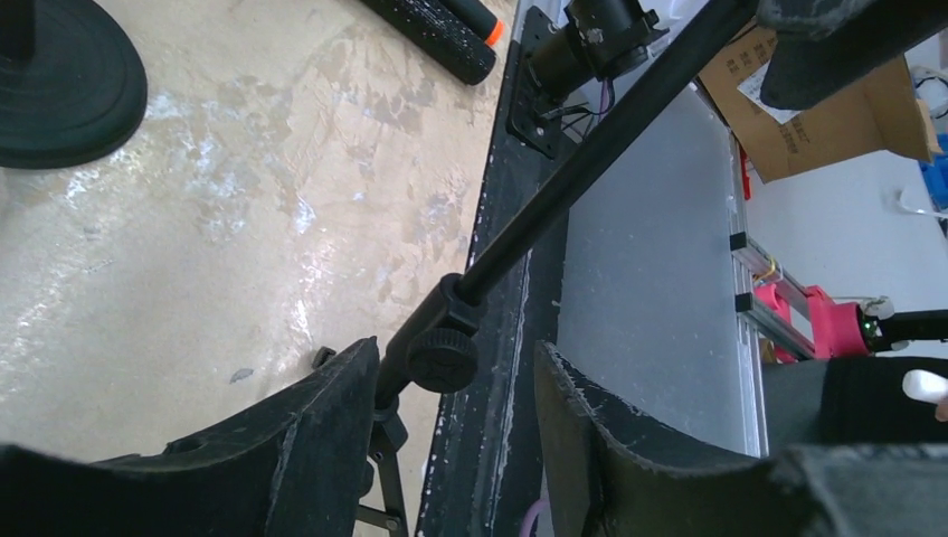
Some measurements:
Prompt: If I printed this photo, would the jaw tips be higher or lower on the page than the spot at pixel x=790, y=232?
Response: The jaw tips are lower in the photo.

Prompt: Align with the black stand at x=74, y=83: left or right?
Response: Left, as far as I can tell.

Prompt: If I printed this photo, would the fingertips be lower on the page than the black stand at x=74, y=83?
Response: Yes.

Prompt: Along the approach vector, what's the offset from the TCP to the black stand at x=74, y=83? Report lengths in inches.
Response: Around 6.2 inches forward.

